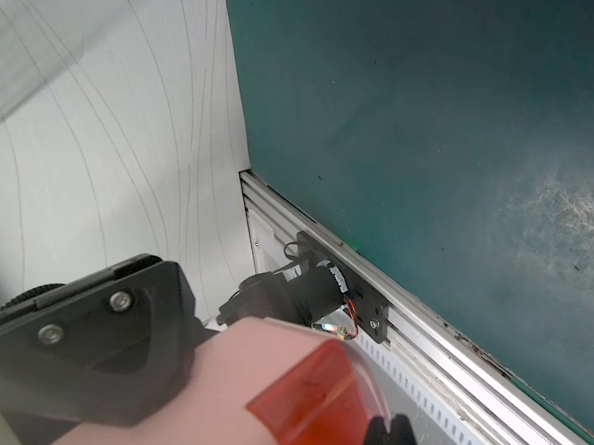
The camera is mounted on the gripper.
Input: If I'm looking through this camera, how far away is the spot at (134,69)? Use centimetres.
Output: roughly 55.8 centimetres
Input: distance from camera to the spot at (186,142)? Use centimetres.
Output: roughly 62.6 centimetres
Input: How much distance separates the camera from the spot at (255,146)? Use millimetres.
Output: roughly 605 millimetres
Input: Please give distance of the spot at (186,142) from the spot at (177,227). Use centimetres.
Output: roughly 14.0 centimetres
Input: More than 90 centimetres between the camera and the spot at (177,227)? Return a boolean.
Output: false
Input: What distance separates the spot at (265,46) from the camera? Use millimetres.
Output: roughly 489 millimetres
